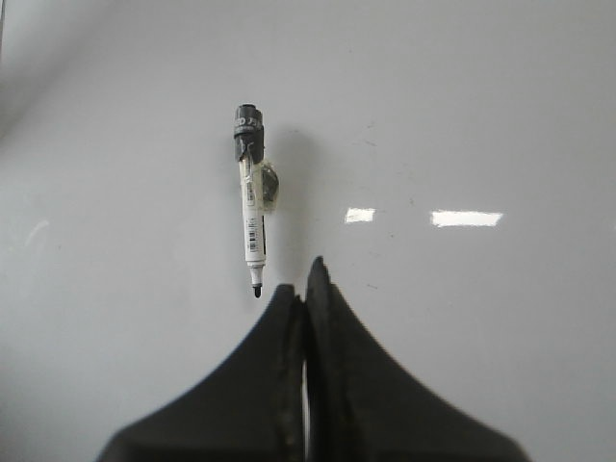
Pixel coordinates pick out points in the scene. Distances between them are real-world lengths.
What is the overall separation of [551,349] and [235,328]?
22.7cm

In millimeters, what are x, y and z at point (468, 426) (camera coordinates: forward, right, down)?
(62, 21, 28)

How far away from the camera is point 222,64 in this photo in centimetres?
36.3

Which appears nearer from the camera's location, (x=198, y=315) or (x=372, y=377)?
(x=372, y=377)

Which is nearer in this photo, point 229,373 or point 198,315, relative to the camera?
point 229,373

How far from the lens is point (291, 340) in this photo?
9.5 centimetres

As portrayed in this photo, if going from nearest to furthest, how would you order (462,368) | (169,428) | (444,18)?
1. (169,428)
2. (462,368)
3. (444,18)

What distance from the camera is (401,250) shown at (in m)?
0.349

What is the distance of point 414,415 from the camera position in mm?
64

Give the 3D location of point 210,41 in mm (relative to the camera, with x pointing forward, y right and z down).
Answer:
(365, -76, -129)

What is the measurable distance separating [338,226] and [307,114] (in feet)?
0.292

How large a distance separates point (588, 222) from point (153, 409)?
0.344 meters

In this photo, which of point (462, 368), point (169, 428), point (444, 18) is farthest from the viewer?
point (444, 18)

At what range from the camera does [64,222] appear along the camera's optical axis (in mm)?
353

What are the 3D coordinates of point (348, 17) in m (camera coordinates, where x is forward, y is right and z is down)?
(0.367, 0.031, -0.148)

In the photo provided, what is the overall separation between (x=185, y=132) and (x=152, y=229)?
0.077 metres

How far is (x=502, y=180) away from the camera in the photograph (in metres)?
0.353

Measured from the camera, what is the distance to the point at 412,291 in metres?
0.346

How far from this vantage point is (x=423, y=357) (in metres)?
0.341

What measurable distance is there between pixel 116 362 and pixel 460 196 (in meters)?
0.279

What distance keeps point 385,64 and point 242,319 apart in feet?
0.723

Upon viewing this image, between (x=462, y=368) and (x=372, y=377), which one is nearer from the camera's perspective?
(x=372, y=377)

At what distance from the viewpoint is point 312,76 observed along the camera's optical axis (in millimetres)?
362
